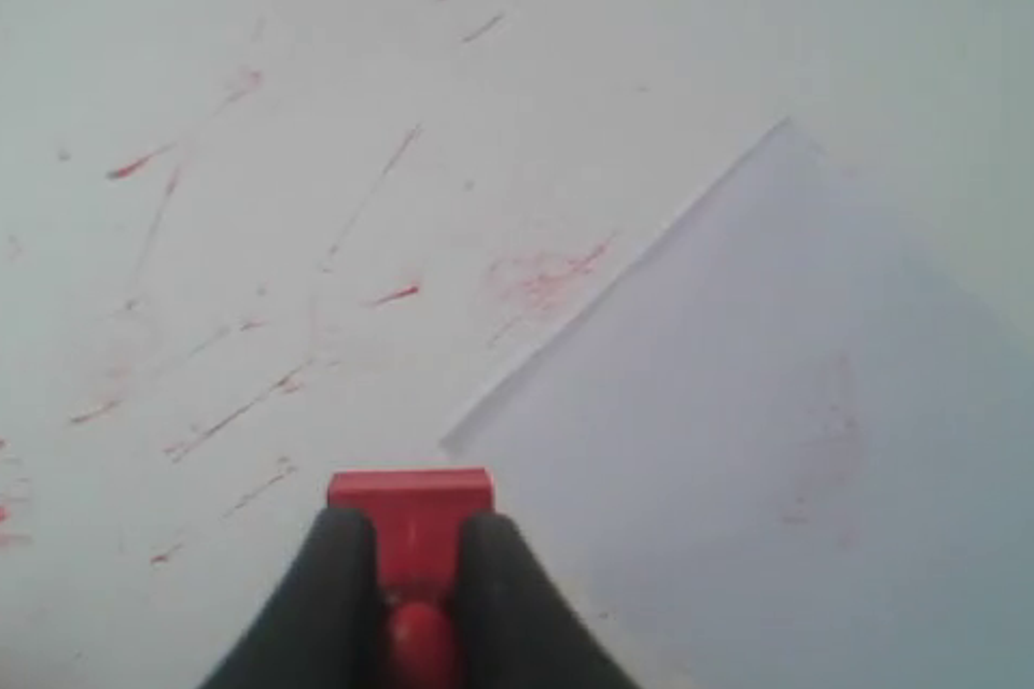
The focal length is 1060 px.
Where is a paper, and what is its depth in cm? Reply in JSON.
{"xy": [791, 459], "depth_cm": 23.3}
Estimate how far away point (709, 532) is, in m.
0.232
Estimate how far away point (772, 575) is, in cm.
23.1
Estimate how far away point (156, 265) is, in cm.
23.7
